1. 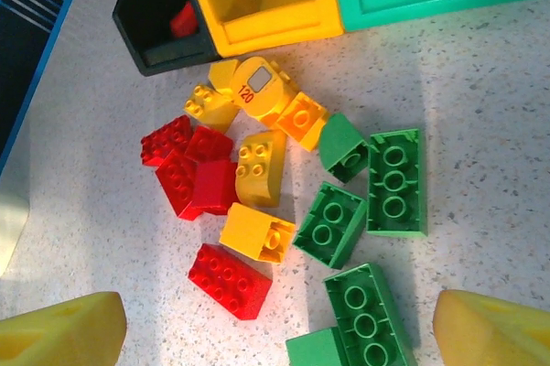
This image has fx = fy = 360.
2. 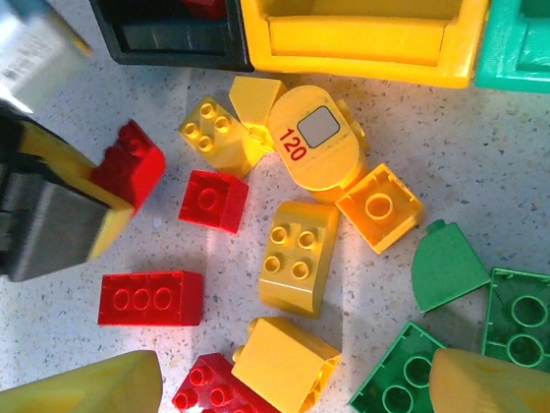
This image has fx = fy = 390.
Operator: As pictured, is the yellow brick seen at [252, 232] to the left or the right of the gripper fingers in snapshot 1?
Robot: left
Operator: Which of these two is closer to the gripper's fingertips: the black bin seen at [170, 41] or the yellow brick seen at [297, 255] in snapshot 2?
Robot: yellow brick
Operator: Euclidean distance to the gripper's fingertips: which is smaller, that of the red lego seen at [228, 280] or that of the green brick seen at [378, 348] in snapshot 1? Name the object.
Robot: green brick
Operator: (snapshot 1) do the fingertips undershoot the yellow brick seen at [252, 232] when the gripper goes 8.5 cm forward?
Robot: Yes.
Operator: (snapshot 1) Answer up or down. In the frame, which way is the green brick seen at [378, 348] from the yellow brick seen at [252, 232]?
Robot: down
